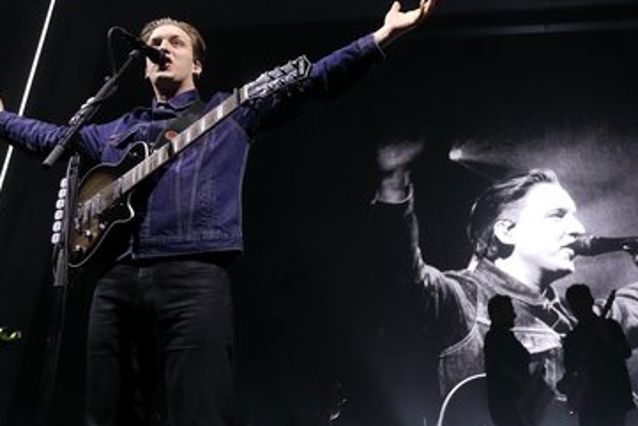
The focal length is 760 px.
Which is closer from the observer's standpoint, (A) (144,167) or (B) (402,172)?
(A) (144,167)

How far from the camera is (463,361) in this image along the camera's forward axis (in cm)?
633

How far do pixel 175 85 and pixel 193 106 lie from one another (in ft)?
0.63

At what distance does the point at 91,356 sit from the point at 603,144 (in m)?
5.37

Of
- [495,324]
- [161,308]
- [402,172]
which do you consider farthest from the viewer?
[402,172]

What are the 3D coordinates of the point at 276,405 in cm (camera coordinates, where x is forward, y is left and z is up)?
(655, 36, -165)

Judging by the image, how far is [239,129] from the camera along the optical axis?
273cm

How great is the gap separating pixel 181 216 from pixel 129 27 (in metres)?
5.40

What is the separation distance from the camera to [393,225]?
6.70 m

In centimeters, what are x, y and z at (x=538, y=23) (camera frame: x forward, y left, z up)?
(682, -201, 174)

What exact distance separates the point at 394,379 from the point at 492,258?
134cm

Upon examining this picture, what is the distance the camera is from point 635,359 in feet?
20.3

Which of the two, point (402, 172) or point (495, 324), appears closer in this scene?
point (495, 324)

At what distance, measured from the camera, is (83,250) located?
270cm

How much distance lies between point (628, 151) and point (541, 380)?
214cm

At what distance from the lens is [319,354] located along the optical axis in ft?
21.5

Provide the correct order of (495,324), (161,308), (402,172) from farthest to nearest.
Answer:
(402,172), (495,324), (161,308)

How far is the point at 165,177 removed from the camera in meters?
2.63

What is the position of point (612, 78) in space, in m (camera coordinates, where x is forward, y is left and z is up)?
(6.66, -2.64, 1.21)

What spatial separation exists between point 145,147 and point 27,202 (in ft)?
14.9

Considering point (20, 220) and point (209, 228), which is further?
point (20, 220)

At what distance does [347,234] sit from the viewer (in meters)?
6.78

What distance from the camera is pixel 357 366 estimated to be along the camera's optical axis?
644 cm
